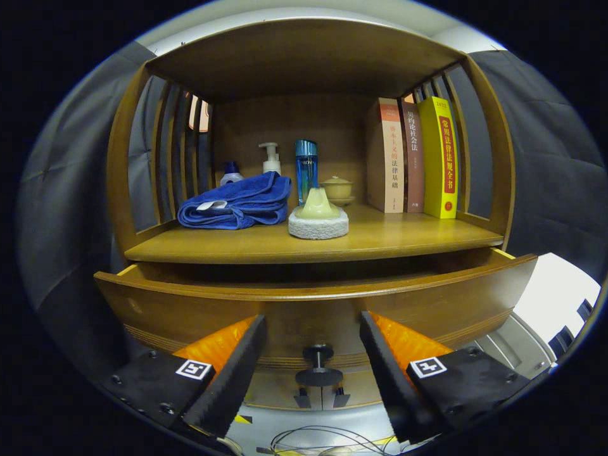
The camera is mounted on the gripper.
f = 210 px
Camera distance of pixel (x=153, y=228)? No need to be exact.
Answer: 0.29 meters
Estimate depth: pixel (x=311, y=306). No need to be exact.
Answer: 0.14 meters
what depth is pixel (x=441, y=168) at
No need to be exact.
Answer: 0.30 meters
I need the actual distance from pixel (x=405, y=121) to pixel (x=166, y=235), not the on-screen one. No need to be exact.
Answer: 0.50 meters
